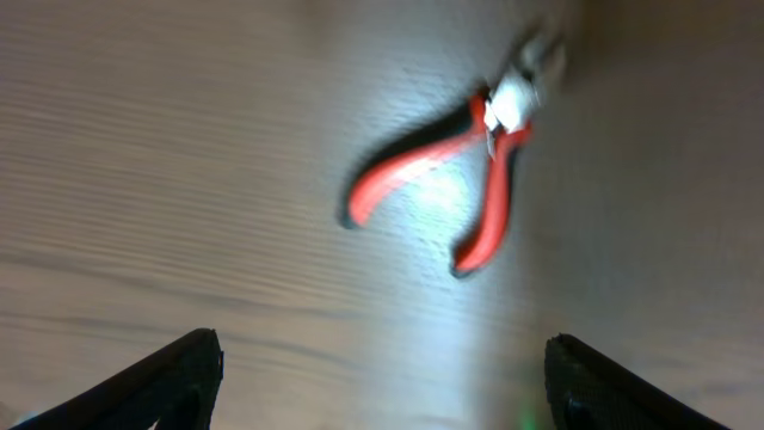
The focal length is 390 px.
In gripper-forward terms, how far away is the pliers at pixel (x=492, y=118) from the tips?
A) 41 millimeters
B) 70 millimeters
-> B)
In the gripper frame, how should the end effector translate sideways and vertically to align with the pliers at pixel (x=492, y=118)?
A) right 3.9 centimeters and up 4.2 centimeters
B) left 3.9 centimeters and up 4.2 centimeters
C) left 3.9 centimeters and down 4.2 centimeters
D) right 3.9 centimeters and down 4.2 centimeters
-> A)
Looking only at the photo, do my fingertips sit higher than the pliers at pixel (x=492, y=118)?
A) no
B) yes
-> A)
